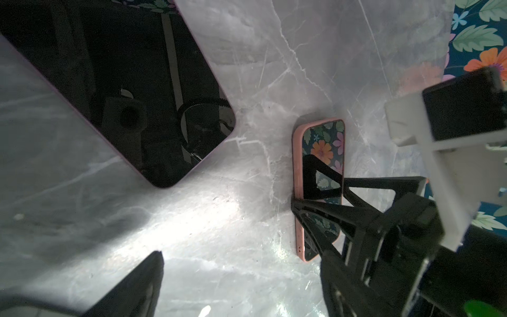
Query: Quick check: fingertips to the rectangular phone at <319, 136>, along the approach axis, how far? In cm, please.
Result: 10.8
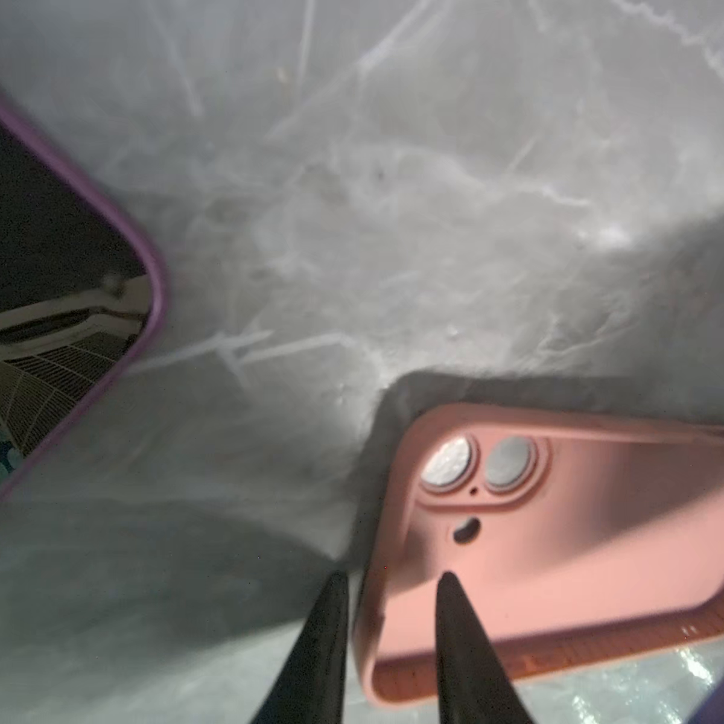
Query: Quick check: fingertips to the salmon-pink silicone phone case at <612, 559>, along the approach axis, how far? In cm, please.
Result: 2.6
